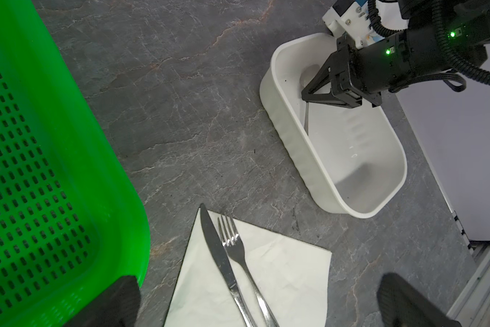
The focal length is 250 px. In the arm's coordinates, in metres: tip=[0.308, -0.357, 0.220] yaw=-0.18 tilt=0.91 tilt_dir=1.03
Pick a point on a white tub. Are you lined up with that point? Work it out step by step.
White tub: pixel (368, 177)
Spot straight below the gripper: (172, 266)
Gap right in the image ~ 0.299 m
Gap up in the image ~ 0.120 m
Image right, in the arm's axes = (cos(yaw), sin(yaw)) = (cos(-0.18), sin(-0.18)) = (0.984, -0.179)
Image up, in the arm's axes = (-sin(yaw), cos(yaw)) = (0.179, 0.984)
Move = gap right * image right + gap up * image up = 0.299 * (0.984, -0.179) + 0.120 * (0.179, 0.984) = (0.316, 0.065) m
Target = tip + move = (0.308, -0.357) + (0.316, 0.065) = (0.624, -0.292) m
Length of the move = sqrt(0.316**2 + 0.065**2) = 0.323 m
Lined up (within 0.02 m)? 0.323 >= 0.02, so no
